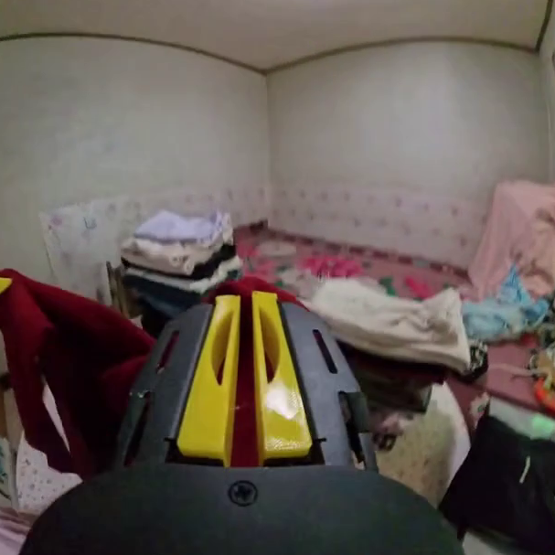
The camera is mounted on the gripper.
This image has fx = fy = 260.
**Question:** Work out whether the spot at (168, 163) or the spot at (457, 283) is the more distant one. Reply in plain English.
**Answer:** The farther one is the spot at (168, 163).

**Question:** Estimate depth: the spot at (101, 277). Reply in plain English.
**Answer:** About 1.8 m from the camera.

**Question:** Which of the two, the spot at (452, 165) or the spot at (364, 180), is further from the camera? Reply in plain English.
**Answer:** The spot at (364, 180) lies farther out.

**Question:** please estimate depth for the spot at (458, 283)
Reply in plain English.
**Answer:** Looks like 1.7 m.

**Question:** If I'm looking through this camera, how far away is the spot at (454, 272)? Reply in plain English.
**Answer:** Looks like 1.9 m.

**Question:** distance the spot at (452, 165) and the spot at (454, 272)
Reply in plain English.
**Answer:** ~0.9 m

